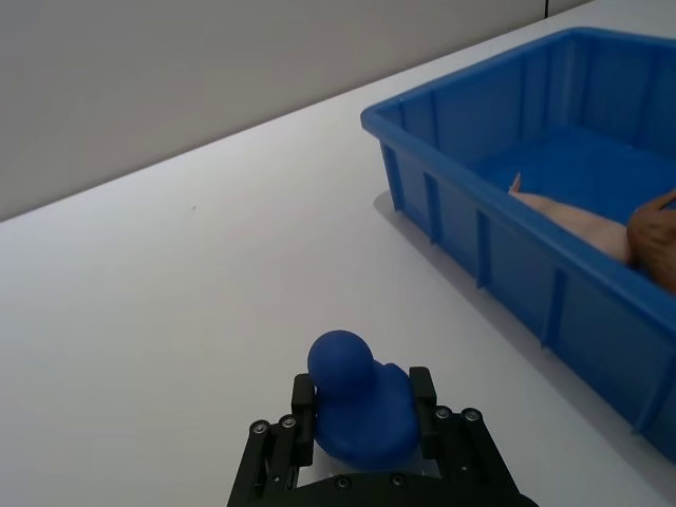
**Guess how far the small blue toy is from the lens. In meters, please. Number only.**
0.156

